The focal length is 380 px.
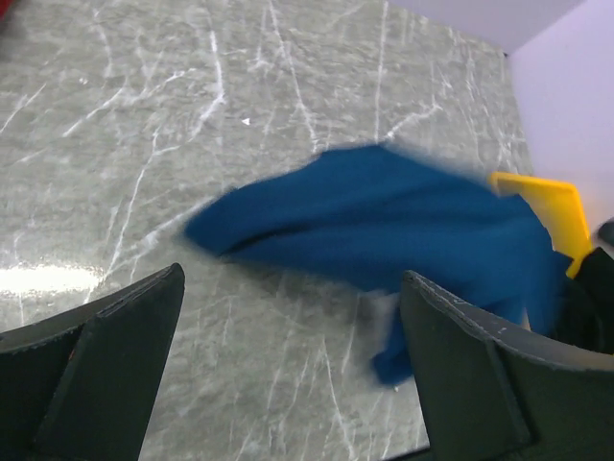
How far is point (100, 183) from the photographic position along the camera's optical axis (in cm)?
37.0

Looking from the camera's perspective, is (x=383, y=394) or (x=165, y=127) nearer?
(x=165, y=127)

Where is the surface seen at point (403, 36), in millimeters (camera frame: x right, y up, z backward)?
(172, 344, -655)

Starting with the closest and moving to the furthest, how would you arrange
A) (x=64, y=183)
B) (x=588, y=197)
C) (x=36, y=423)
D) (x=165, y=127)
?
(x=36, y=423) < (x=64, y=183) < (x=165, y=127) < (x=588, y=197)

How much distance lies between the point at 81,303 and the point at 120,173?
0.437 ft

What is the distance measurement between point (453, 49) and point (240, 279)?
0.620 meters

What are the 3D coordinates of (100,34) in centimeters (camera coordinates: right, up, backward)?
(-22.5, 21.8, -40.7)

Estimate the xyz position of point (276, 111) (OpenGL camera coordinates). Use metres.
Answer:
(-0.038, 0.158, -0.490)

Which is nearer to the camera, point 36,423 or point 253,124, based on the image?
point 36,423

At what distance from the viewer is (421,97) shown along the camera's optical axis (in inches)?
25.06

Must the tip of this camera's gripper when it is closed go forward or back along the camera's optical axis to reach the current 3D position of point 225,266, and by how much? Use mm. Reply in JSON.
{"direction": "forward", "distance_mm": 258}

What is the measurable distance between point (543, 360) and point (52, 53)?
48.0 centimetres

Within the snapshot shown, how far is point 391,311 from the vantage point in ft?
1.629

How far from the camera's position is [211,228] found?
389 mm

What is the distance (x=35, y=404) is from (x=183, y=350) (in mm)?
318

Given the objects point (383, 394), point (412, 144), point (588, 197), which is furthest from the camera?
point (588, 197)

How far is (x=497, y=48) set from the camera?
800mm

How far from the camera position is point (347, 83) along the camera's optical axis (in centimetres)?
56.3

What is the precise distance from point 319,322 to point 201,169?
222 millimetres

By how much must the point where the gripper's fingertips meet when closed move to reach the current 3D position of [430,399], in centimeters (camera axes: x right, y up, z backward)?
(4.4, -3.3, 3.6)

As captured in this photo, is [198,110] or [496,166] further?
[496,166]

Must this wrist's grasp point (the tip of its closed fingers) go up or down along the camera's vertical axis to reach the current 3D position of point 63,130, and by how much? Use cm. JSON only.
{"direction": "up", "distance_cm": 11.9}

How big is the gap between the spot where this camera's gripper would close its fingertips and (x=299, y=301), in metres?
0.295

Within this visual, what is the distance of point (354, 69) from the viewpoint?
57.8cm

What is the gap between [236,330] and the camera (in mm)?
396

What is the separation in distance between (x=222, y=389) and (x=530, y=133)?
780 mm

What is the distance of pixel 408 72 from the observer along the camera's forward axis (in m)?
0.636
